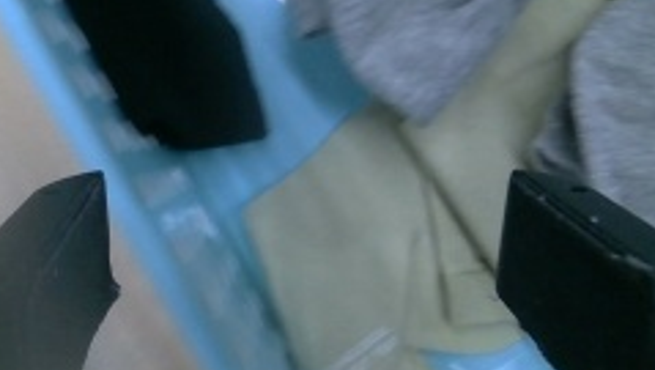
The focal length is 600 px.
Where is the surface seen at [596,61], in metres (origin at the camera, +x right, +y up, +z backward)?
(0.077, 0.036, -0.183)

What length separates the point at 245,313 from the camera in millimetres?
174

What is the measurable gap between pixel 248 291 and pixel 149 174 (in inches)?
2.38

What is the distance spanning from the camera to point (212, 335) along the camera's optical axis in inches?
5.06

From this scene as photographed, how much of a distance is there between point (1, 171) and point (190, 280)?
0.361ft

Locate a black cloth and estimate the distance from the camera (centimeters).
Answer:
[152, 23], 16.9 centimeters

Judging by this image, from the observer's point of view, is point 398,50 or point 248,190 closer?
point 398,50

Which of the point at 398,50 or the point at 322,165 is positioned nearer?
the point at 398,50

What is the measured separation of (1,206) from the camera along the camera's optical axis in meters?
0.20

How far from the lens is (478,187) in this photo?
0.20 meters

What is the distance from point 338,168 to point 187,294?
8.8 cm

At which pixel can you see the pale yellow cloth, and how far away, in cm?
(385, 311), 20.5 cm

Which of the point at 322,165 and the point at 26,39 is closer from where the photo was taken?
the point at 26,39

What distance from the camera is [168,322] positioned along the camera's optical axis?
20.8 centimetres

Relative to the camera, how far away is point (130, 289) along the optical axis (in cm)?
20.5

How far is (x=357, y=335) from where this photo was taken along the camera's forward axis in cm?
20.3

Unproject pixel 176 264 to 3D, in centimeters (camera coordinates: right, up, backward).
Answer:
(-3.4, -1.8, -13.0)

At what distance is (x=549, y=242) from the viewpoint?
0.09 meters

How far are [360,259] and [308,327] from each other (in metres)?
0.03
